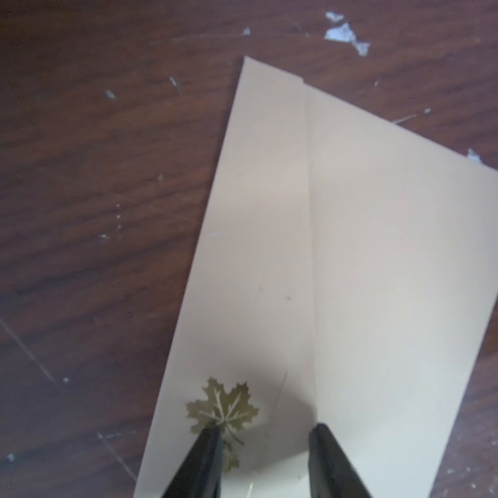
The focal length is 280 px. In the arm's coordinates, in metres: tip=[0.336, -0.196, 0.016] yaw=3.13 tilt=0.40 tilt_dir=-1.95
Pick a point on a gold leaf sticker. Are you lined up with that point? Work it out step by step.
Gold leaf sticker: at (223, 409)
Where the gripper would land: (261, 414)
Error right in the image: about -0.013 m
Error up in the image: about 0.004 m
Image right, in the arm's axes = (cos(yaw), sin(yaw)) = (cos(3.13), sin(3.13)) = (-1.000, 0.012)
Image up, in the arm's axes = (-sin(yaw), cos(yaw)) = (-0.012, -1.000)
Move = error right * image right + error up * image up = -0.013 * (-1.000, 0.012) + 0.004 * (-0.012, -1.000) = (0.013, -0.004) m
Goal = tip + move = (0.336, -0.196) + (0.013, -0.004) = (0.349, -0.200) m
Length of the move = sqrt(0.013^2 + (-0.004)^2) = 0.014 m
Lined up (within 0.02 m)? 0.014 < 0.02, so yes
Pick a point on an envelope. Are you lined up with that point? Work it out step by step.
Envelope: at (359, 259)
Where the gripper would land: (261, 414)
Error right in the image: about 0.032 m
Error up in the image: about 0.049 m
Image right, in the arm's axes = (cos(yaw), sin(yaw)) = (cos(3.13), sin(3.13)) = (-1.000, 0.012)
Image up, in the arm's axes = (-sin(yaw), cos(yaw)) = (-0.012, -1.000)
Move = error right * image right + error up * image up = 0.032 * (-1.000, 0.012) + 0.049 * (-0.012, -1.000) = (-0.033, -0.049) m
Goal = tip + move = (0.336, -0.196) + (-0.033, -0.049) = (0.303, -0.245) m
Length of the move = sqrt((-0.033)^2 + (-0.049)^2) = 0.059 m
Lined up (within 0.02 m)? 0.059 >= 0.02, so no
